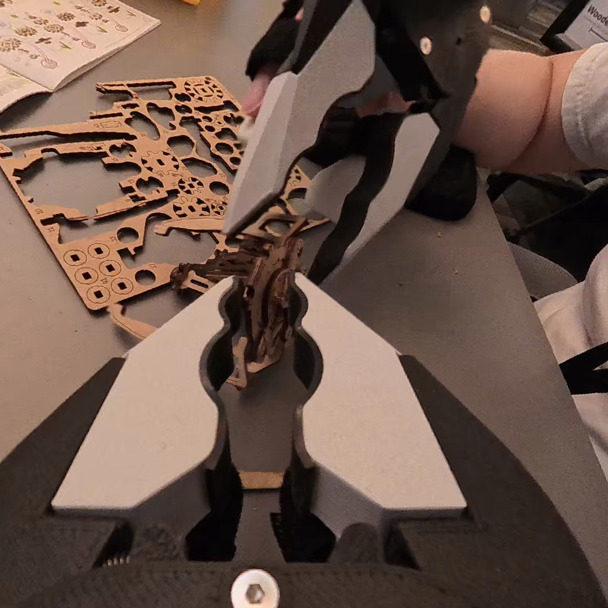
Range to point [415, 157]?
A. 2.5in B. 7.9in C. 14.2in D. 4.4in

B

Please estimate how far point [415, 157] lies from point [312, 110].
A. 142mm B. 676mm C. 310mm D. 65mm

D

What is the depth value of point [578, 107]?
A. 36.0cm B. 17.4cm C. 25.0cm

A

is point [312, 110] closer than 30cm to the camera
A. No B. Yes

B

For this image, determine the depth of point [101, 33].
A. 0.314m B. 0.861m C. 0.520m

A

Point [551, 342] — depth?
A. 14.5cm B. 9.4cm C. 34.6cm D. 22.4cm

C

